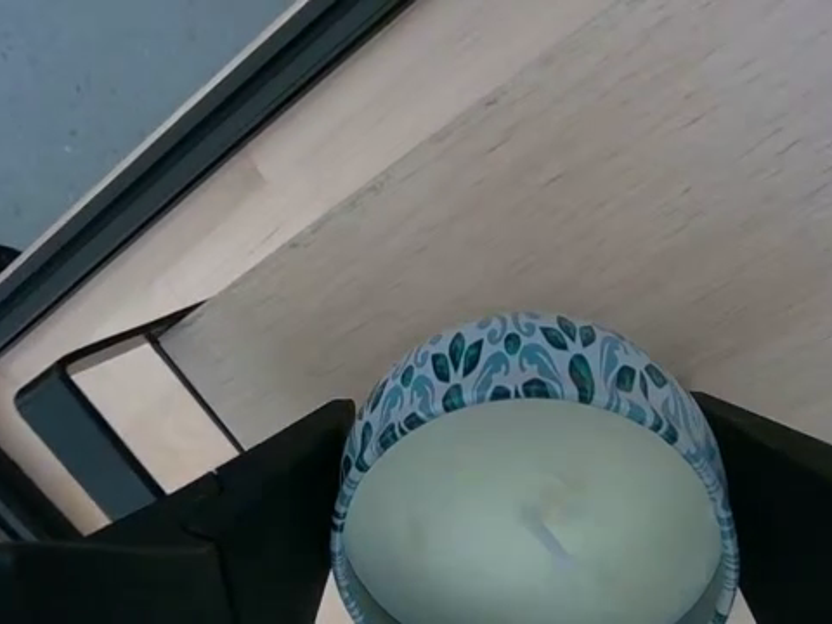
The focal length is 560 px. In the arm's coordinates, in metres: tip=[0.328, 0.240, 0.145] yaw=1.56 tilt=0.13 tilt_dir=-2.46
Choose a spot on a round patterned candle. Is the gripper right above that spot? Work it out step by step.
Round patterned candle: at (534, 508)
Where the gripper would land: (512, 415)
Error right in the image ~ 0.003 m
Error up in the image ~ -0.002 m
Image right, in the arm's axes = (cos(yaw), sin(yaw)) = (cos(1.56), sin(1.56)) = (0.011, 1.000)
Image up, in the arm's axes = (-sin(yaw), cos(yaw)) = (-1.000, 0.011)
Move = error right * image right + error up * image up = 0.003 * (0.011, 1.000) + (-0.002) * (-1.000, 0.011) = (0.002, 0.003) m
New position = tip + move = (0.328, 0.240) + (0.002, 0.003) = (0.330, 0.243) m
Distance to move = sqrt(0.002**2 + 0.003**2) = 0.004 m
Lined up (within 0.02 m)? 0.004 < 0.02, so yes
